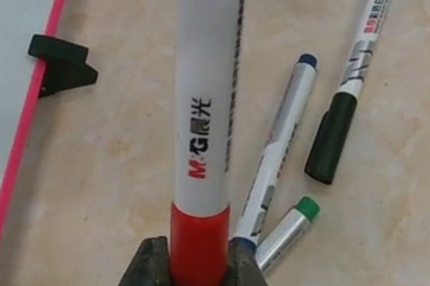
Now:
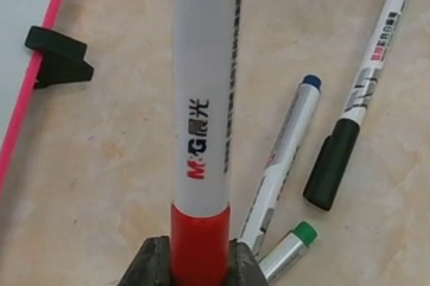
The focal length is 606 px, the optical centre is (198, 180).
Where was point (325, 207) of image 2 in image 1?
[327, 181]
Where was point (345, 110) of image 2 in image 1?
[341, 84]
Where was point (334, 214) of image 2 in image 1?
[336, 187]
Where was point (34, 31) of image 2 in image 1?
[36, 39]
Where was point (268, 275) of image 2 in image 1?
[271, 255]
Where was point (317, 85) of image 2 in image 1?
[313, 64]
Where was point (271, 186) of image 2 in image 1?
[271, 164]
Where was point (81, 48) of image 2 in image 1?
[83, 51]
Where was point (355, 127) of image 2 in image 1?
[352, 100]
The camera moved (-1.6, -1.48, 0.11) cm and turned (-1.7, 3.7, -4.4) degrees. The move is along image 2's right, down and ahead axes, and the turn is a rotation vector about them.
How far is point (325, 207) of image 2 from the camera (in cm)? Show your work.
In image 1: (327, 181)
Lens distortion: small
Without the rotation = (327, 181) rotated by (1.7, -3.7, 4.4) degrees = (287, 171)
Disparity in x = 287 - 325 = -38 px
Pixels from centre = 287 - 198 = 89 px
Depth = (focal length · move right - pixels from centre · move ahead) / disparity = (606 · (-1.6) - 89 · 0.11) / (-38) = (-969.6 - 9.79) / (-38) = -979.39 / (-38) = 25.8 cm
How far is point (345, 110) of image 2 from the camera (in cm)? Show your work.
In image 1: (341, 84)
Lens distortion: small
Without the rotation = (341, 84) rotated by (1.7, -3.7, 4.4) degrees = (308, 77)
Disparity in x = 308 - 345 = -37 px
Pixels from centre = 308 - 198 = 110 px
Depth = (focal length · move right - pixels from centre · move ahead) / disparity = (606 · (-1.6) - 110 · 0.11) / (-37) = (-969.6 - 12.1) / (-37) = -981.7 / (-37) = 26.5 cm
